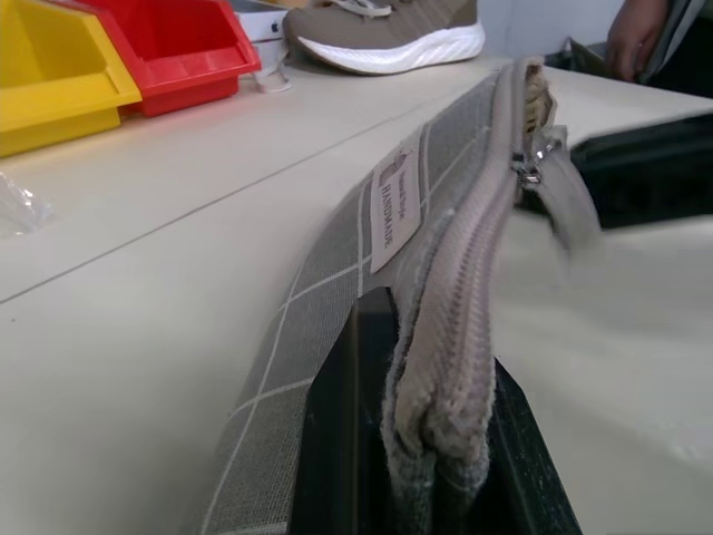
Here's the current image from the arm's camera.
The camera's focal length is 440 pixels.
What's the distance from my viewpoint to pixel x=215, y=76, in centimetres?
About 38.0 centimetres
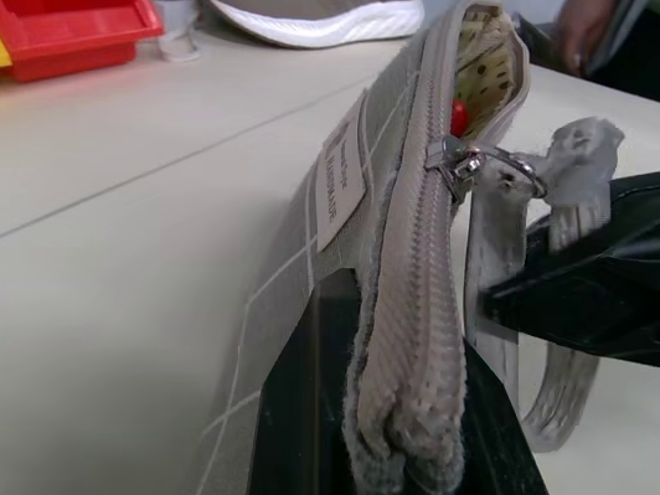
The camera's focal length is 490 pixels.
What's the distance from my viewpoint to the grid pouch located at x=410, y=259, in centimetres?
About 6.9 centimetres
